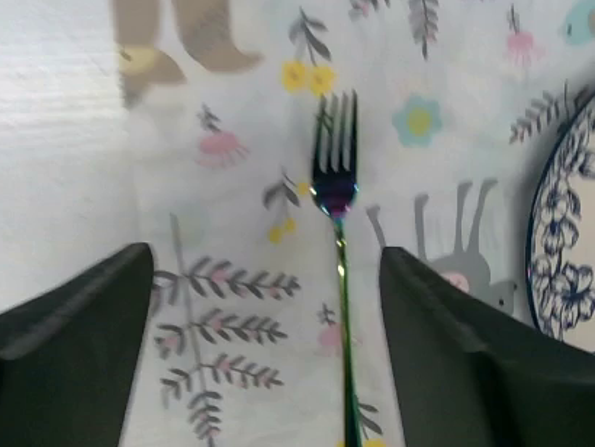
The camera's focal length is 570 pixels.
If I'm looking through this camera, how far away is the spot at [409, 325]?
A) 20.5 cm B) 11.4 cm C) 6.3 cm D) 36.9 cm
B
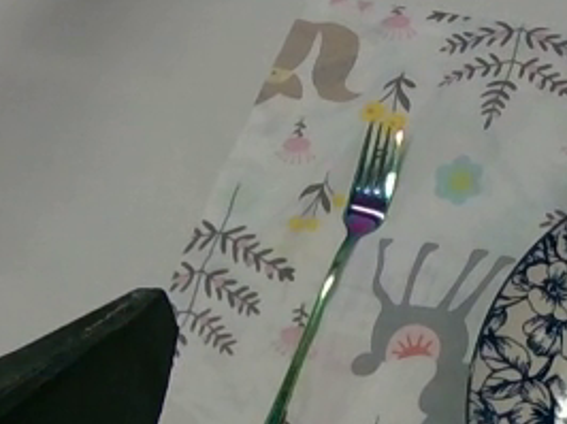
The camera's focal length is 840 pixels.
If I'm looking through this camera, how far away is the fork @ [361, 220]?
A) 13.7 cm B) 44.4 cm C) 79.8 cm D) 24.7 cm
B
